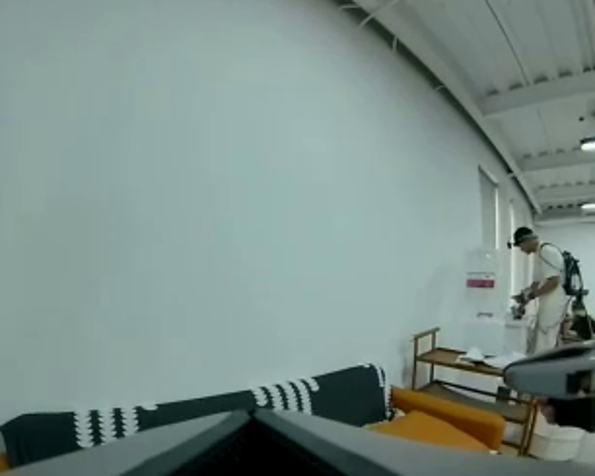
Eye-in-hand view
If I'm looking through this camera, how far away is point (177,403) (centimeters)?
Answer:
75.6 cm
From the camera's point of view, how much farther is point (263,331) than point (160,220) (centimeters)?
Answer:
20.7 cm
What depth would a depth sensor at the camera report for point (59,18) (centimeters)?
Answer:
62.6 cm
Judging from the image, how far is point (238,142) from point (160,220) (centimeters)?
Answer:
41.2 cm
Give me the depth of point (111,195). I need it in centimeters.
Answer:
72.4 cm
